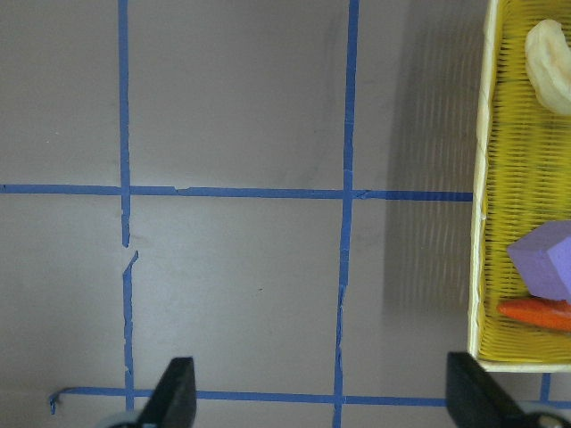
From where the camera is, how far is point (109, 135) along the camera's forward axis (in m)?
0.449

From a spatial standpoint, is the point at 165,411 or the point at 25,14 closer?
the point at 165,411

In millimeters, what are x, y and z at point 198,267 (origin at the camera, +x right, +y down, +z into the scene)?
(-98, 58, 463)

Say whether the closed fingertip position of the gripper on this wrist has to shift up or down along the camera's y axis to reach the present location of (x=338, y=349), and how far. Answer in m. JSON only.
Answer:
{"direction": "down", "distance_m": 0.095}

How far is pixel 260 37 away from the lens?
1.417 ft

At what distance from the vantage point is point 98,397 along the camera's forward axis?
485 millimetres

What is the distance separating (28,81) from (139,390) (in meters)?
0.367

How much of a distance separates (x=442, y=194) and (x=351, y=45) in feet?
0.609

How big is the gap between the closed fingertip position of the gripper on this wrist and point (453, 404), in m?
0.049

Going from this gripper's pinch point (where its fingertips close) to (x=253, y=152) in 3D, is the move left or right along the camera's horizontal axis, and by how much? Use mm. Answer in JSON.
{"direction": "left", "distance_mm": 48}

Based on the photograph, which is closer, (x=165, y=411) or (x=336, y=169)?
(x=165, y=411)

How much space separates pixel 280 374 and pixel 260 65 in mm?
344

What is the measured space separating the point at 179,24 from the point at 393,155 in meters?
0.264

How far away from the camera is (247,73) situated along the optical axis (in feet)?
1.433

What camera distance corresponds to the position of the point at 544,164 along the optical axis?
437 mm

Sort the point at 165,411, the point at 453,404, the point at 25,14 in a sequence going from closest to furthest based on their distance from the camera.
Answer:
1. the point at 165,411
2. the point at 453,404
3. the point at 25,14

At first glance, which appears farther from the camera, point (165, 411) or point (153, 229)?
point (153, 229)

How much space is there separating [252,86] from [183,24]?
0.315ft

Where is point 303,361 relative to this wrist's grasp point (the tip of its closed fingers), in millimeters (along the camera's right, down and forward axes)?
(7, 109, 312)

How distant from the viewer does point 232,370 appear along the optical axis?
0.476 meters

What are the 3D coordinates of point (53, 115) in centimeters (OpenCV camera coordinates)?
(-25.3, -10.9, 44.9)

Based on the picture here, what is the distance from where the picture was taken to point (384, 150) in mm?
442

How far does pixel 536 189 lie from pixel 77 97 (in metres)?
0.502

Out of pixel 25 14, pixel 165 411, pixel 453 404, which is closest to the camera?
pixel 165 411

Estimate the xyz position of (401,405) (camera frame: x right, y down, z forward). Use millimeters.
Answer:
(132, 219, 475)

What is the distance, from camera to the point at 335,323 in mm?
466

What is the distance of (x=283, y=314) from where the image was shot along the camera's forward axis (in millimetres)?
467
